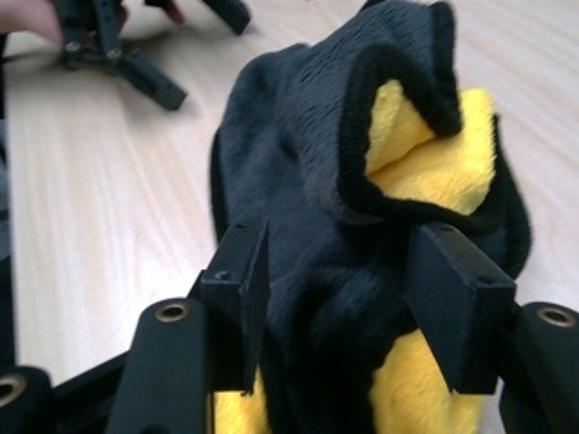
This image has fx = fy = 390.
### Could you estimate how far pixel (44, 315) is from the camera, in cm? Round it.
20 cm.

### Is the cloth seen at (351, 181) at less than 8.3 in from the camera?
Yes.

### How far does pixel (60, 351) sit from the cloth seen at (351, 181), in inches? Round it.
7 in.

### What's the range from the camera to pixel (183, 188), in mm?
232 mm.

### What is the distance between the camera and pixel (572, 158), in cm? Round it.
20 cm.

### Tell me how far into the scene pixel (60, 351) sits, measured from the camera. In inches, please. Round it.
7 in.

